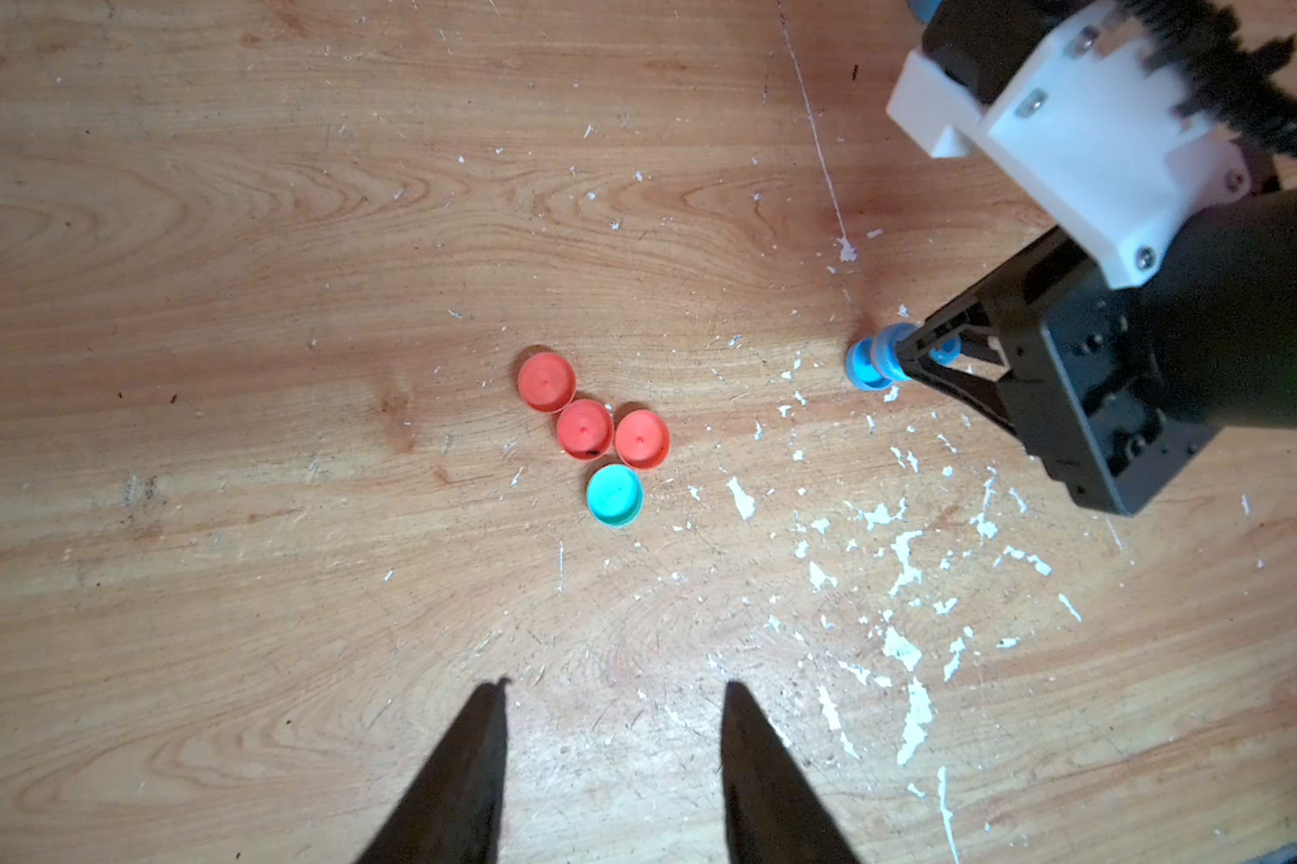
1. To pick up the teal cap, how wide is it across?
Probably around 0.027 m.
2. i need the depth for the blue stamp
Close to 0.265 m.
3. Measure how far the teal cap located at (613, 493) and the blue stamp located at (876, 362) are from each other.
Roughly 0.145 m in a straight line.
